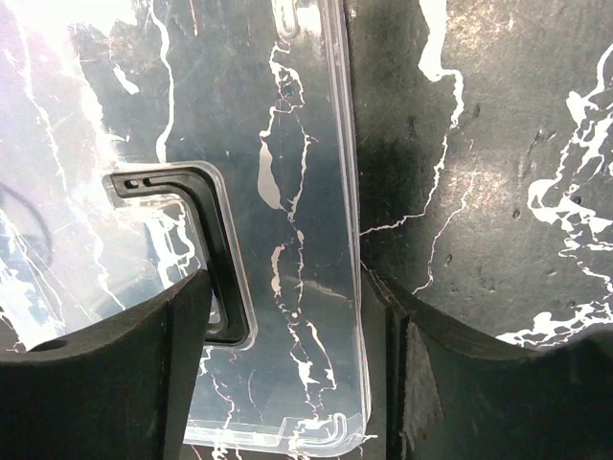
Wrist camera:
Is point x=486, y=216 at less than 20 centimetres from the camera? (yes/no)
Yes

Please give distance of point x=588, y=88 from point x=522, y=31. A rough figure will do.
3 centimetres

Camera distance of point x=445, y=319? A rough figure will do.
9 centimetres

For this image, determine the depth of point x=219, y=262. A rough figure will do.
17 centimetres

Is point x=473, y=170 or point x=226, y=440 the nearer one?
Point x=473, y=170

Using depth, how far is point x=226, y=440 from point x=445, y=319? A rough figure will do.
19 centimetres

Depth of point x=522, y=31 from the viewer? A rough figure will do.
11 centimetres

